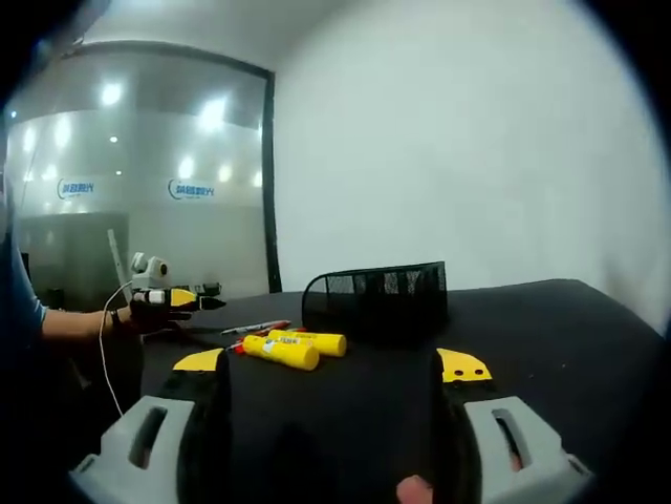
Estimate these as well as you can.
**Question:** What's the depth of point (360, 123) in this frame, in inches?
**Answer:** Depth: 30.5in.

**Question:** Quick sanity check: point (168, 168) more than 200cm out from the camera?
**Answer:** no

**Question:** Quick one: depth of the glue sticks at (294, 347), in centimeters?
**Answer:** Somewhere near 23.3cm.

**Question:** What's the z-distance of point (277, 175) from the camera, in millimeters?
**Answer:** Its depth is about 1171mm.

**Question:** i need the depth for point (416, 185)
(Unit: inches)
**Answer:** Roughly 25.2in from the viewpoint.

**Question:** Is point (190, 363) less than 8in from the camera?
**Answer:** yes

